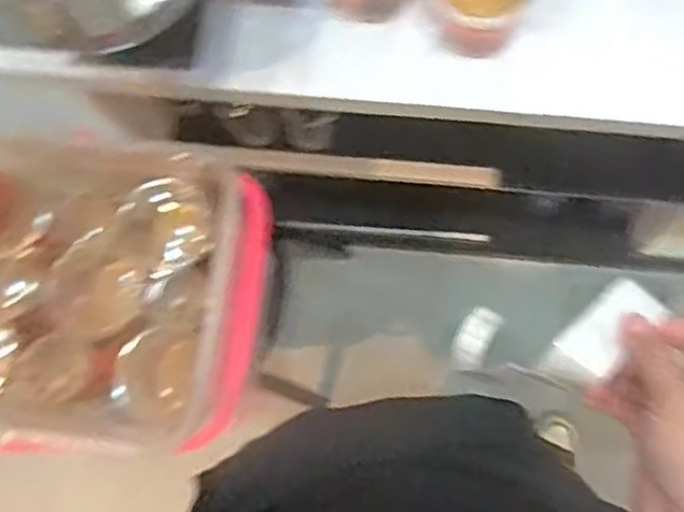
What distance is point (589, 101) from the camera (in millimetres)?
715

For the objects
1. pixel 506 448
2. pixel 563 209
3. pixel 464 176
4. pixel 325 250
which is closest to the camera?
pixel 506 448

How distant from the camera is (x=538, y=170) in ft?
3.92

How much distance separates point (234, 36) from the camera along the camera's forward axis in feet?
2.18

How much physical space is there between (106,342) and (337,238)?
2.252ft

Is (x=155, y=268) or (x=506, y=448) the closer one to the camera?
(x=506, y=448)

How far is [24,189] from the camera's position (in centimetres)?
79.9

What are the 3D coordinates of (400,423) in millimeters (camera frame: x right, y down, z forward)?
(44, 118, 584)

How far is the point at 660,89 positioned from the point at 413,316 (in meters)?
0.82

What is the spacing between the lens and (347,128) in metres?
1.16

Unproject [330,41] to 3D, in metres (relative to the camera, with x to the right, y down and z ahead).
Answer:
(-0.010, -0.187, 0.681)

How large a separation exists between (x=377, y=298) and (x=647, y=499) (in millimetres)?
1056

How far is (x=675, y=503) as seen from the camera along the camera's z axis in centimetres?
41.2

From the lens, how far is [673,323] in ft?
1.58

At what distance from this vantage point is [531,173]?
1.20m

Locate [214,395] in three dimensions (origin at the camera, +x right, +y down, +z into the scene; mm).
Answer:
(-115, 128, 791)

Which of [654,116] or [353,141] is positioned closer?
[654,116]

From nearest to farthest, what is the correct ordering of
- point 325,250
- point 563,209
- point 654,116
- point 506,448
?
point 506,448
point 654,116
point 563,209
point 325,250

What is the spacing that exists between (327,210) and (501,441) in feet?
2.84

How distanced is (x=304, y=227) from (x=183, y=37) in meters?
0.79

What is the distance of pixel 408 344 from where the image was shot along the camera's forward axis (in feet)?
4.84

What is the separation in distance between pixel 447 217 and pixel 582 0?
29.25 inches
